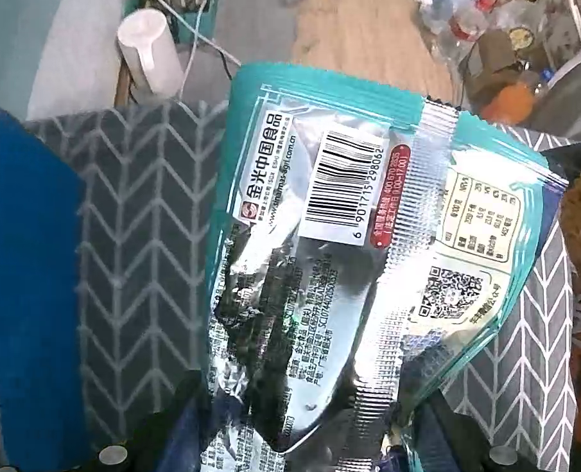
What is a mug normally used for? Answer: Holding drinks
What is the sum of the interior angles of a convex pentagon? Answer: The interior angles of a convex pentagon sum to 540 degrees.
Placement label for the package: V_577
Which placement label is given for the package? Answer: V_577
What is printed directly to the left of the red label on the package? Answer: A barcode
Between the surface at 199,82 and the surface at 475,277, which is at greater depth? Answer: surface at 199,82
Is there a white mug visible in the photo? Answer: Yes, there is.
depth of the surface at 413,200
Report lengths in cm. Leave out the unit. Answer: 9.4
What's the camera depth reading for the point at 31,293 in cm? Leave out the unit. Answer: 18.5
